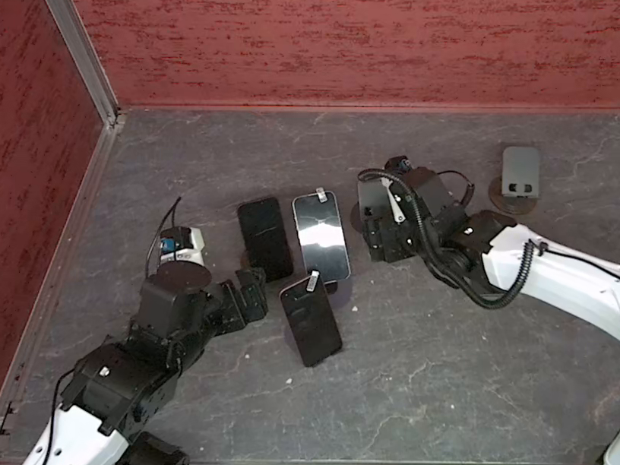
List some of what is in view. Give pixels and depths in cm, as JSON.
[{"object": "grey stand wooden base", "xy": [520, 163], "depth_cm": 103.8}]
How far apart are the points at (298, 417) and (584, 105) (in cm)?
91.6
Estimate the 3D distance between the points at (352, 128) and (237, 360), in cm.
54.4
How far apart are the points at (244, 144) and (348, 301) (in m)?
0.43
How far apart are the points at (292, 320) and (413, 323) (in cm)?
22.5
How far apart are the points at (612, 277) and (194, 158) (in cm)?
86.2
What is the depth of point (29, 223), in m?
0.98
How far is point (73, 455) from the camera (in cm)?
47.9
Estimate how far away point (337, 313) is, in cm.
94.1
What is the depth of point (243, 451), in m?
0.80
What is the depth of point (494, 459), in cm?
79.7
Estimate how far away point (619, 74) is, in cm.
119.6
